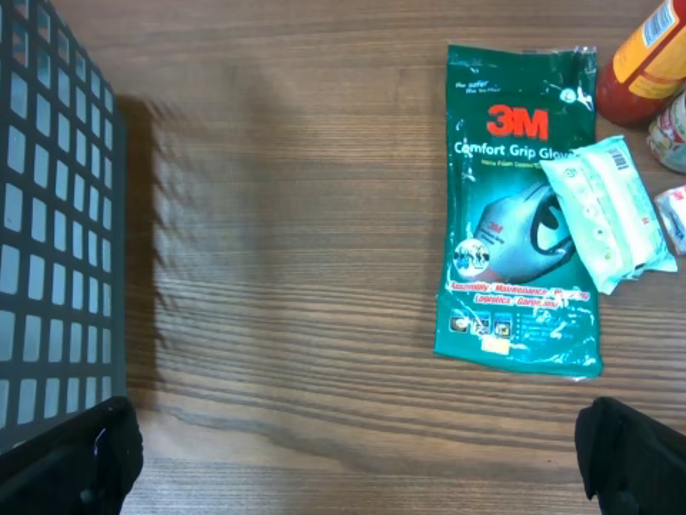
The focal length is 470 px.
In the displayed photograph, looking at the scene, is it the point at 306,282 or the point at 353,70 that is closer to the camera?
the point at 306,282

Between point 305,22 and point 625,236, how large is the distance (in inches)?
14.61

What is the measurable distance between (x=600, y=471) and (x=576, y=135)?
0.394m

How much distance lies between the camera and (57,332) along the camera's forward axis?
30.8 centimetres

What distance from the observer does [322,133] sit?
0.451 metres

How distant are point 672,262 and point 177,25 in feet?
1.742

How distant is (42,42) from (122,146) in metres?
0.127

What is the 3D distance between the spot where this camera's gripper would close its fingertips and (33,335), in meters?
0.266

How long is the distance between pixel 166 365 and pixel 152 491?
0.334ft

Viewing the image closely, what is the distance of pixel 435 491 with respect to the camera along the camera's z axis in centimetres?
36.6

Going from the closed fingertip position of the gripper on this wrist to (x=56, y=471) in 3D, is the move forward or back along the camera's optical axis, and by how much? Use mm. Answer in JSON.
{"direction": "back", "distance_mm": 22}

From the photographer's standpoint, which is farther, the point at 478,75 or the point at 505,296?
the point at 478,75

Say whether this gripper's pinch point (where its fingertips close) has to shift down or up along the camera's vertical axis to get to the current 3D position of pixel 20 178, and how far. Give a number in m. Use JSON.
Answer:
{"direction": "up", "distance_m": 0.081}

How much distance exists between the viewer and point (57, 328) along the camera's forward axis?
1.013ft

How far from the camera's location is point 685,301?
38.0cm

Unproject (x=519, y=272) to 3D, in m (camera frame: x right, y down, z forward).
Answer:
(0.147, 0.013, 0.379)

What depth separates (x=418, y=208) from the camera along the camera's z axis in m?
0.423

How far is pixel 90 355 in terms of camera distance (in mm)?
349

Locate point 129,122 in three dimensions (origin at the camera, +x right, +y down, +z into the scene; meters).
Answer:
(-0.214, -0.136, 0.476)

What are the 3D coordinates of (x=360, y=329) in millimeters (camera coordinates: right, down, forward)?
(16, 63, 402)

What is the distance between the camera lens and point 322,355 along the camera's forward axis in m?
0.400

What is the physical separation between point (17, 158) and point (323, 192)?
233 millimetres

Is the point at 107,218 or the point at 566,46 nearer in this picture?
the point at 107,218

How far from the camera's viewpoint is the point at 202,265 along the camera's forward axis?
0.431 metres

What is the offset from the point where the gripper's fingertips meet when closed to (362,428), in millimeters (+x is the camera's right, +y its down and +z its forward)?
(13, 108, 288)
